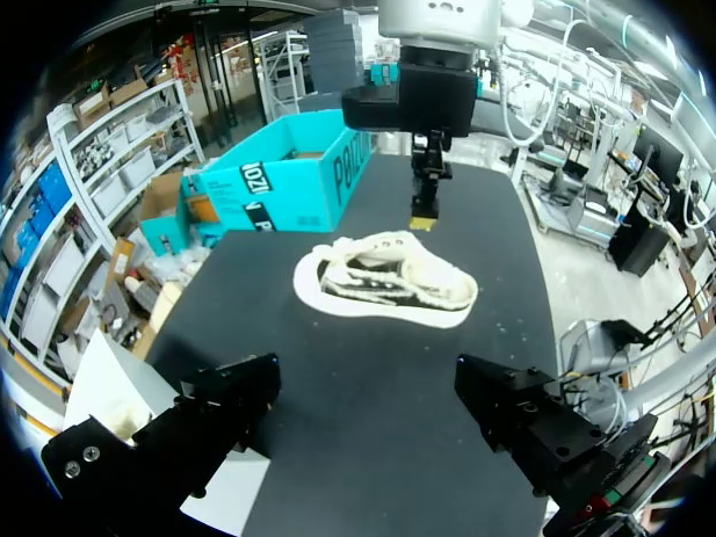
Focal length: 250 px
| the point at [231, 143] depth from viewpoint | 81.9 inches. |
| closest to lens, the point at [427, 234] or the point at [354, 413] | The point at [354, 413]. |
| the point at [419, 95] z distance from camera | 5.9 inches. |
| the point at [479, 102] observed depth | 60.8 inches. |
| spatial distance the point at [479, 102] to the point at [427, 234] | 77.0 inches. |
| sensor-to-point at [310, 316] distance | 14.1 inches. |
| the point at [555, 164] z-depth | 80.6 inches. |
